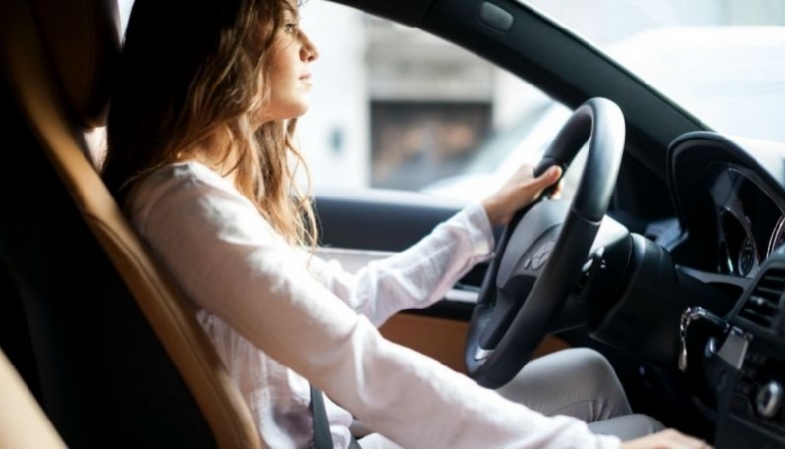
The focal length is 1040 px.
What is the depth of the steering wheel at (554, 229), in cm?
135.2
